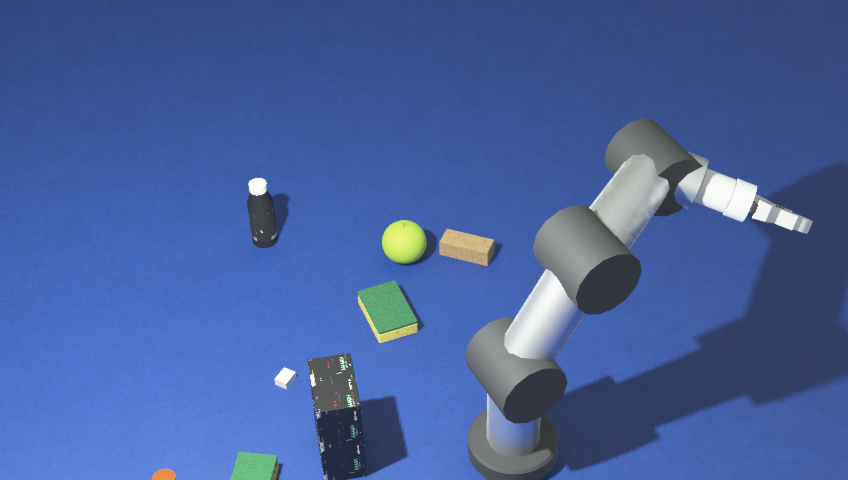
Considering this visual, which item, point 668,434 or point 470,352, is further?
point 668,434

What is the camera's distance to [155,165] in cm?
254.3

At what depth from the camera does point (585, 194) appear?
2.451 metres

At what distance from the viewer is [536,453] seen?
6.467ft

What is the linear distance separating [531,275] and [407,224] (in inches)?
8.99

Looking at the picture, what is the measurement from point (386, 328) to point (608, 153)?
0.460 meters

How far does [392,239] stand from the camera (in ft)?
7.495

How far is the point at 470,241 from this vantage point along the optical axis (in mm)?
2319

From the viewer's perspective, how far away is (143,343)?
7.224 ft

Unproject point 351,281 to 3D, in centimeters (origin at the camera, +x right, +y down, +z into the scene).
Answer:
(-12.3, 7.1, 229.8)

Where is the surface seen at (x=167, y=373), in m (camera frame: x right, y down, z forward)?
(-0.409, 0.213, 2.152)

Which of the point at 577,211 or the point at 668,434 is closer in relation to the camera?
the point at 577,211

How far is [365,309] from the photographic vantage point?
7.281 ft

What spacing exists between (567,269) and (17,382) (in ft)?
3.058

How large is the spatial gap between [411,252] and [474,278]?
11.6 centimetres

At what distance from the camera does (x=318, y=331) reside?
2.213 meters

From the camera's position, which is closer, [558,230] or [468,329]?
[558,230]
